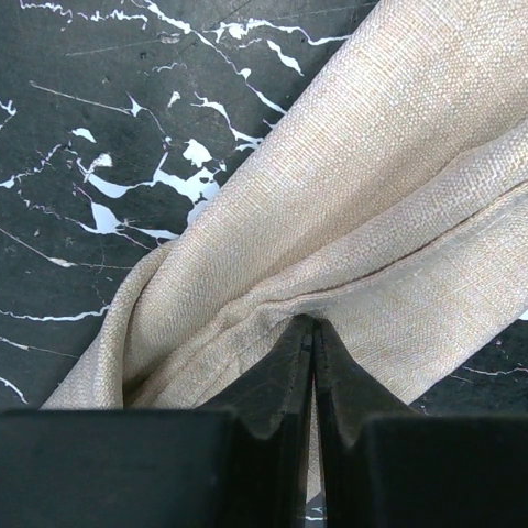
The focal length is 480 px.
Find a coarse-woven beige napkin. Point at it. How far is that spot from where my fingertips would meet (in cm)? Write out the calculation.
Where the fingertips would meet: at (311, 325), depth ≈ 14.9 cm
Coarse-woven beige napkin: at (507, 101), depth ≈ 12.5 cm
Ahead = object depth - fingertip depth = 12.5 - 14.9 = -2.4 cm
Right of the fingertips ≈ 5.2 cm
Down from the fingertips ≈ -6.2 cm
Straight-line distance = √(ahead² + right² + down²) = √((-2.4)² + 5.2² + (-6.2)²) = 8.4 cm
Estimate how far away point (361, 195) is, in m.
0.130
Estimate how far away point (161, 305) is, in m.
0.135
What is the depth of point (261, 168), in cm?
12.5
